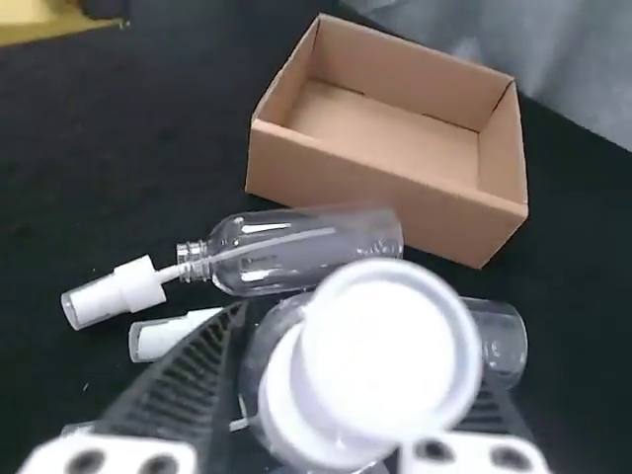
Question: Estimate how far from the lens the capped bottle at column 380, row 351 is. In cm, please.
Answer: 7.3 centimetres.

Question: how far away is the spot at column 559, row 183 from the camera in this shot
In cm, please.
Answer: 32.7 centimetres.

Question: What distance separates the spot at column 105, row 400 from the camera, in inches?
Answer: 7.4 inches.

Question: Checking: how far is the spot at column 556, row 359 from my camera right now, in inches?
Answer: 9.3 inches.

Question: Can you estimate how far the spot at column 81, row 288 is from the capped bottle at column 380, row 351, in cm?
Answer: 17.2 centimetres.

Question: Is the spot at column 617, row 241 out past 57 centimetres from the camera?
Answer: Nope.

